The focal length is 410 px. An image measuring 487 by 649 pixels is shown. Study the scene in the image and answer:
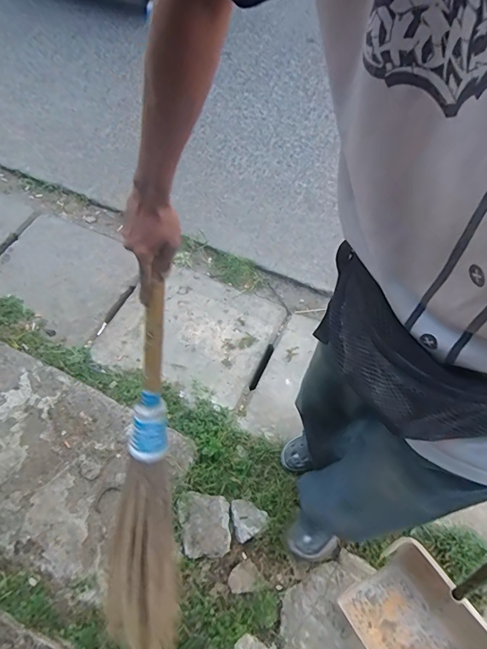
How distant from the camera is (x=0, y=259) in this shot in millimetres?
1657

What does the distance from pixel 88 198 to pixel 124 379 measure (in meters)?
0.92

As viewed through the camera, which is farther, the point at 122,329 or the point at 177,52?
the point at 122,329

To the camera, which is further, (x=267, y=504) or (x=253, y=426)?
(x=253, y=426)

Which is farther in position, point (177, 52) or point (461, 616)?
point (461, 616)

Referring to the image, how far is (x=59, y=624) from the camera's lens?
3.104 ft

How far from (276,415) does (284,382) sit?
0.398ft

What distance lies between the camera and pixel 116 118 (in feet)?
6.84

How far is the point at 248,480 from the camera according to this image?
1208 mm

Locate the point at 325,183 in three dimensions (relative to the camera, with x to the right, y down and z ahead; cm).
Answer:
(37.5, -64.2, 184.7)

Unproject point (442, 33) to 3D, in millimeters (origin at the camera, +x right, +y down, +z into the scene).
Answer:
(97, -141, 196)

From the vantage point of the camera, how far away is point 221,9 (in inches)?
16.41

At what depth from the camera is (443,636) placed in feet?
2.90

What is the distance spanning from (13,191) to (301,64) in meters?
1.71

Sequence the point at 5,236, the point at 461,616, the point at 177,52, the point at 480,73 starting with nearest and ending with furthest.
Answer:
the point at 480,73 → the point at 177,52 → the point at 461,616 → the point at 5,236

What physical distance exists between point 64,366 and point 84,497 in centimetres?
45.6

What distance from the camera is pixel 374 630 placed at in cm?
89.5

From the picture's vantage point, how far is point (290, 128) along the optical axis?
2034mm

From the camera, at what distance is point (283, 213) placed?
1755mm

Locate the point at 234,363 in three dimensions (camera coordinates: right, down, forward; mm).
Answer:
(-32, 136, 1429)

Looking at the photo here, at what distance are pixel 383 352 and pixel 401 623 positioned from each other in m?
0.88

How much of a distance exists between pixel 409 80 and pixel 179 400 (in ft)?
4.06

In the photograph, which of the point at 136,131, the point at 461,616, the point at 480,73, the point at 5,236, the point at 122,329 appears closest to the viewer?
the point at 480,73
